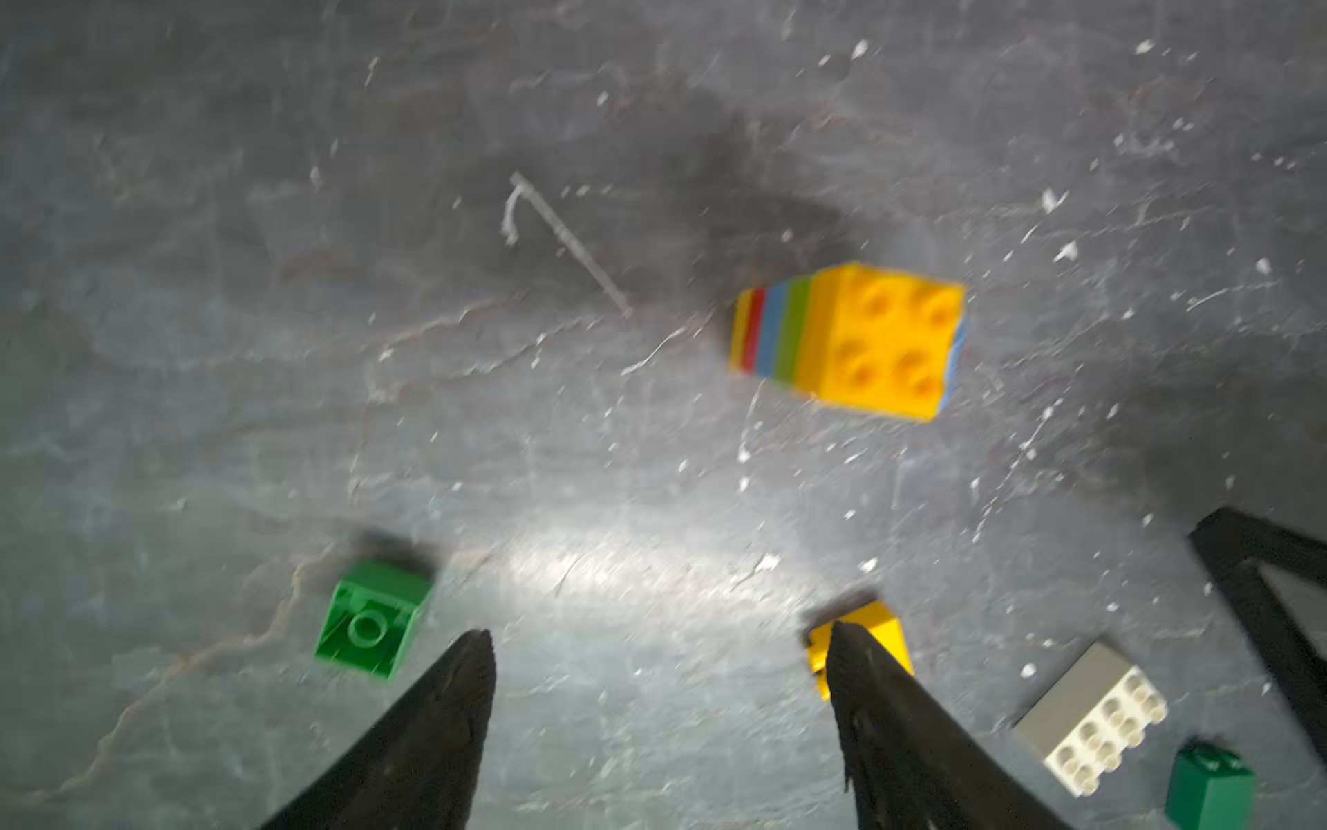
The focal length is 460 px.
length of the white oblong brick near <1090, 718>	6.6 centimeters
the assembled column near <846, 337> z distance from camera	11.2 centimeters
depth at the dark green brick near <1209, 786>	25.1 centimeters
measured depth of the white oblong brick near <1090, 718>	23.1 centimeters
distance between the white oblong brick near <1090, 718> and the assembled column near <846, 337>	26.3 centimeters
